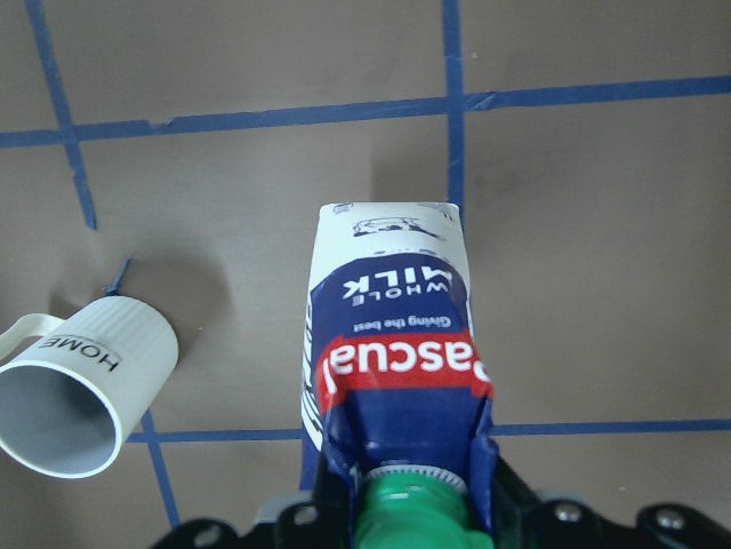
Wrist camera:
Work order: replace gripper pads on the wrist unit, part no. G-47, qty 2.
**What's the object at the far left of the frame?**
It's a white mug lying on its side.

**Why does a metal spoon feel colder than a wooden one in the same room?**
Metal conducts heat away from your hand faster than wood does.

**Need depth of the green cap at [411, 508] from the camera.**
4.9 in.

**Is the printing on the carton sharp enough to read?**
Yes, the larger lettering on the carton is readable, though it appears upside down.

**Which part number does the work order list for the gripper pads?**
The work order lists part number G-47.

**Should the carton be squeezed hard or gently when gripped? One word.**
Gently

